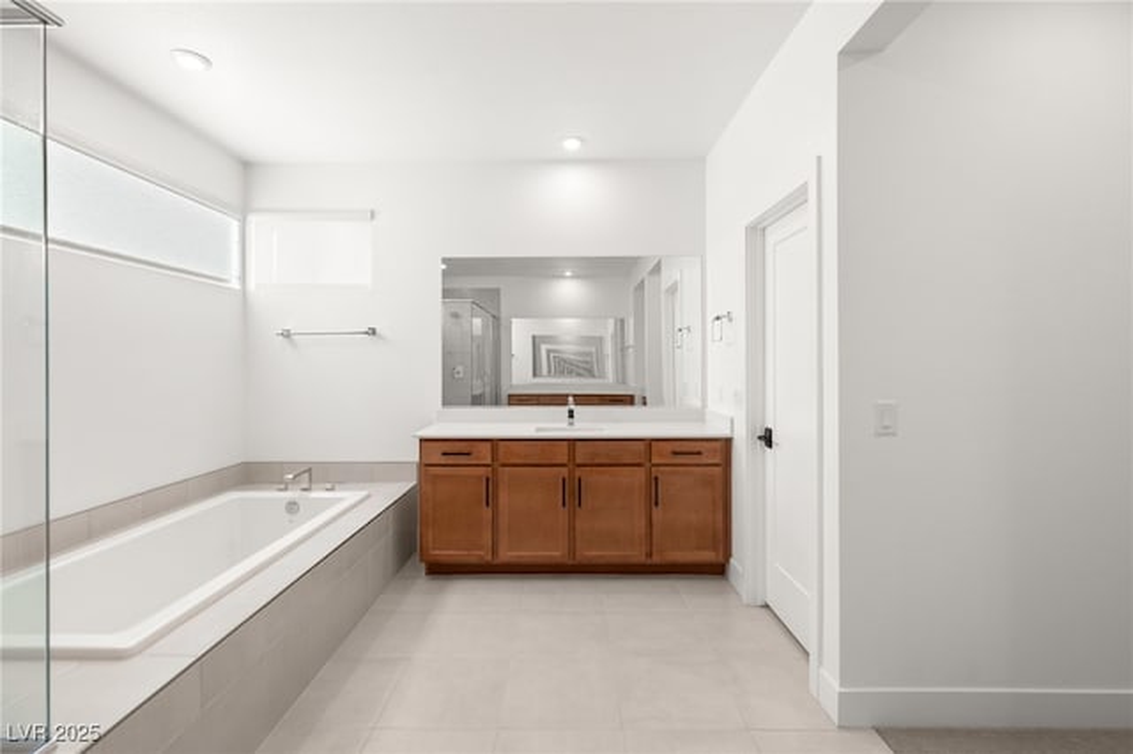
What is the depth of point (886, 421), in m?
2.066
